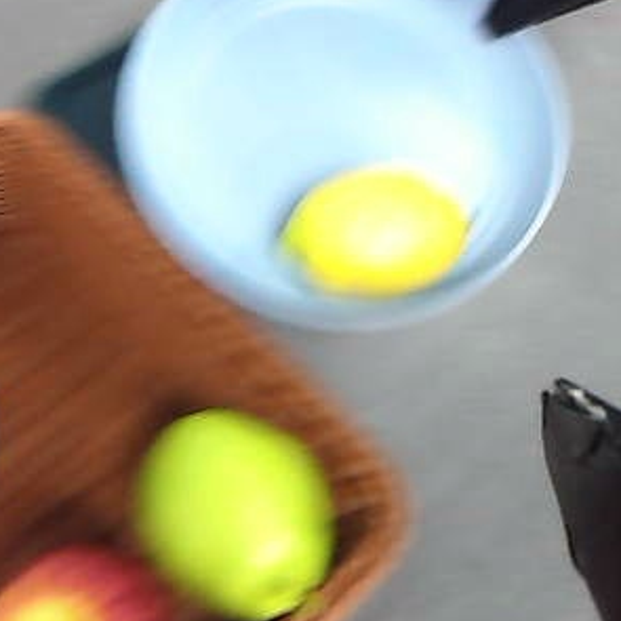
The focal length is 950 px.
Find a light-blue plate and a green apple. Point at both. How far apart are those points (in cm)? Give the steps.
Light-blue plate: pixel (321, 53), depth ~ 49.8 cm
Green apple: pixel (236, 521), depth ~ 36.2 cm
Offset in the image plane ~ 20.5 cm
Depth offset = 49.8 - 36.2 = 13.6 cm
Distance = sqrt(offset in the image plane**2 + depth offset**2) = sqrt(20.5**2 + 13.6**2) = 24.6 cm
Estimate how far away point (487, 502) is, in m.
0.452
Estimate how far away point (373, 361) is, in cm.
48.7
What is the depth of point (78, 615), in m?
0.351
